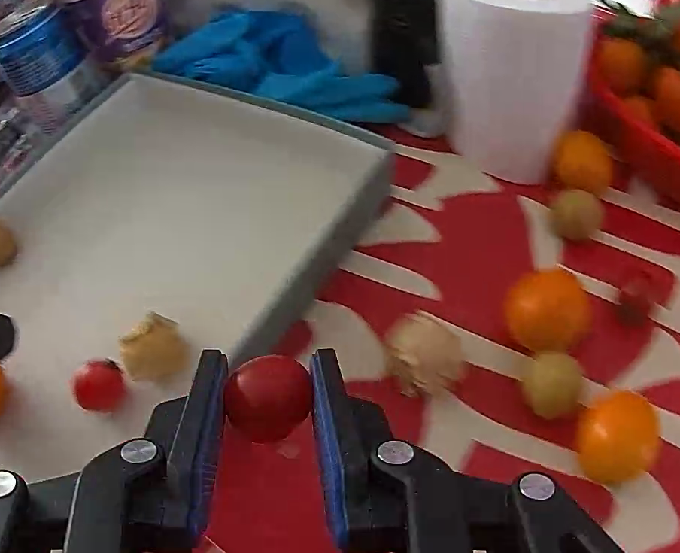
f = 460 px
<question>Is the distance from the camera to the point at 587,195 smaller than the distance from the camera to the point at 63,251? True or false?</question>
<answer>True</answer>
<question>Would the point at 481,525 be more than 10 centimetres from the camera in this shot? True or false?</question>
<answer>False</answer>
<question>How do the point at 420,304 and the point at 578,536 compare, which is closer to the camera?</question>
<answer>The point at 578,536</answer>
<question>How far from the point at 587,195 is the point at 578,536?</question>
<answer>18.0 centimetres</answer>
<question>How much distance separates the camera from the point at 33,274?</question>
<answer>23.4 centimetres</answer>
